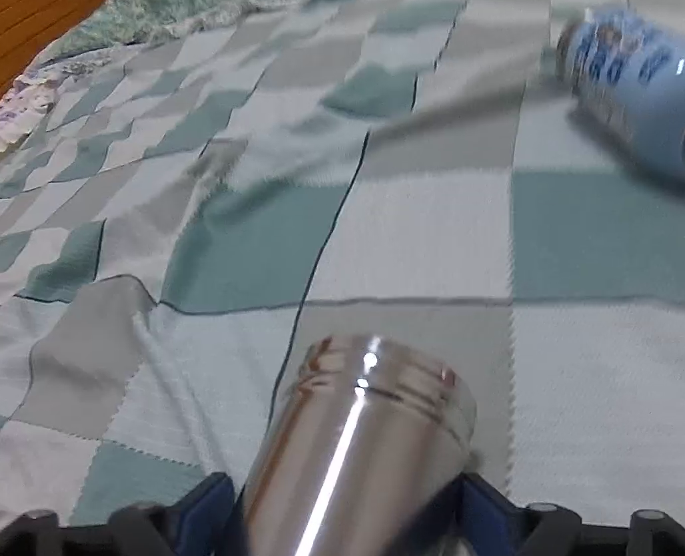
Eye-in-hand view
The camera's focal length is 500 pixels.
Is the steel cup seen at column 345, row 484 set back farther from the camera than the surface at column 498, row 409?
Nope.

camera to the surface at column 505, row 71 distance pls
About 34.4 centimeters.

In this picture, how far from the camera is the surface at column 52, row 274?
About 33.3 centimeters.

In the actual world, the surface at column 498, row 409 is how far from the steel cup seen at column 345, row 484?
About 8.9 centimeters.

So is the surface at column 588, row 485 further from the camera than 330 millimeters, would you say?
Nope.

